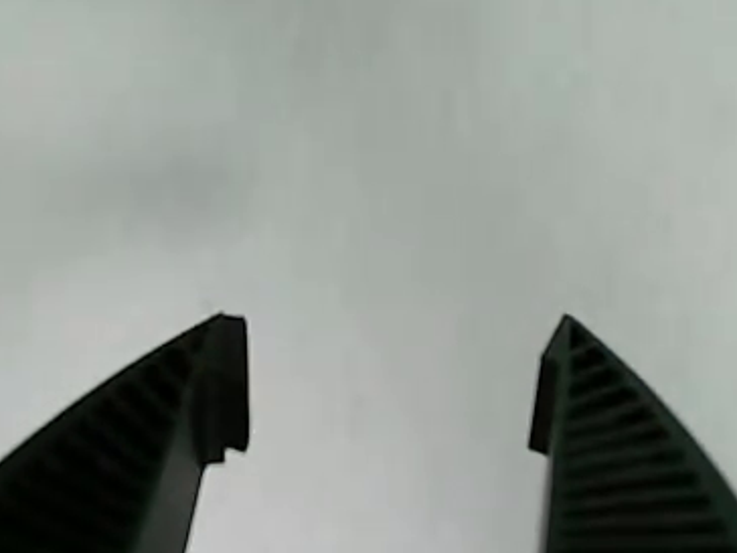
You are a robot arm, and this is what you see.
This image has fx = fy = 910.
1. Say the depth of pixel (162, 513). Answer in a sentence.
The depth of pixel (162, 513) is 3.9 in.
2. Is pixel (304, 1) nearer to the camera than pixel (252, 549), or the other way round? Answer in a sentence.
Of pixel (252, 549) and pixel (304, 1), the lower depth value goes to pixel (304, 1).
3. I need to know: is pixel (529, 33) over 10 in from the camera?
no
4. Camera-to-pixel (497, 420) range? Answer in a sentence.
From the viewpoint of this photo, pixel (497, 420) is 7.5 in away.
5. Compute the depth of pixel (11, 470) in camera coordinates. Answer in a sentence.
From the viewpoint of this photo, pixel (11, 470) is 3.7 in away.
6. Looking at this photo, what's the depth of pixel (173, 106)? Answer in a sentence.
The distance between the lens and pixel (173, 106) is 7.1 in.
